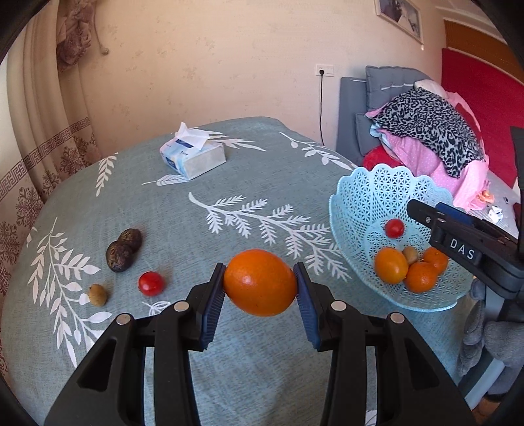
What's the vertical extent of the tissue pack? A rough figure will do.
5 centimetres
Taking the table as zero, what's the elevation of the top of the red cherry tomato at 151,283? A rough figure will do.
2 centimetres
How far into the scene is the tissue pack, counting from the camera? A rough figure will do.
34 centimetres
